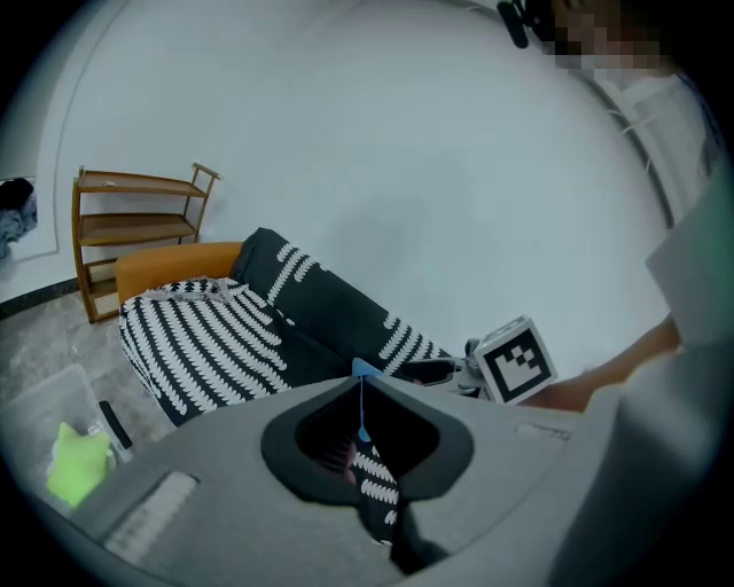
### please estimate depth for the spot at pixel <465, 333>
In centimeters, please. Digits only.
78.3

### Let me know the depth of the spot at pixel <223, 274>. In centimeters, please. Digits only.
69.6

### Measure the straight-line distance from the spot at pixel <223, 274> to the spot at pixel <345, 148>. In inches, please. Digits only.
32.8

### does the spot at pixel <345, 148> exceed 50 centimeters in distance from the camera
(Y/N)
Y

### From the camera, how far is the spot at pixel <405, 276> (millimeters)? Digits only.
775

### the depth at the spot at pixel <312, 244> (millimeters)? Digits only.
819

